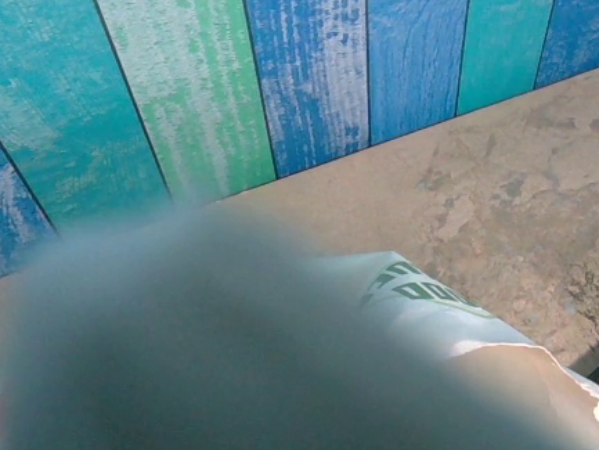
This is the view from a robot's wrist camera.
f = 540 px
Between the surface at <363, 42> and the surface at <74, 81>, the more distant from the lens is the surface at <363, 42>.
In the comparison between the surface at <523, 297> and the surface at <101, 198>, the closer to the camera is the surface at <523, 297>.
Seen from the camera, of the surface at <195, 200> and the surface at <310, 20> the further one is the surface at <195, 200>.
The z-distance from the camera to the surface at <412, 28> is 0.443 metres.
distance from the surface at <363, 42> to the surface at <101, 198> is roughly 0.247 metres
